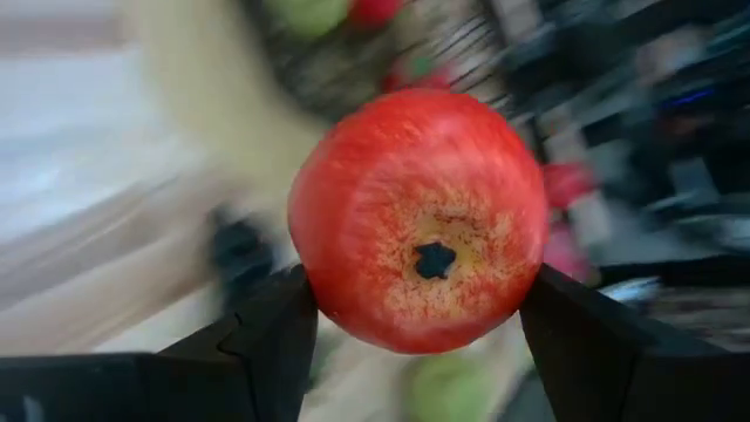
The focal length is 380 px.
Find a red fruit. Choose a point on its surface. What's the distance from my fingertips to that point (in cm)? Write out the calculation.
Where the fingertips would meet: at (413, 281), depth: about 11.0 cm
Red fruit: at (417, 203), depth: about 8.3 cm
Ahead = object depth - fingertip depth = 8.3 - 11.0 = -2.7 cm
Right of the fingertips: about -0.2 cm
Down from the fingertips: about -2.2 cm
Straight-line distance = sqrt(ahead^2 + right^2 + down^2) = sqrt((-2.7)^2 + (-0.2)^2 + (-2.2)^2) = 3.5 cm
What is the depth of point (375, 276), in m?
0.09
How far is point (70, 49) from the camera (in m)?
0.25
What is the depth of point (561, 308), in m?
0.08
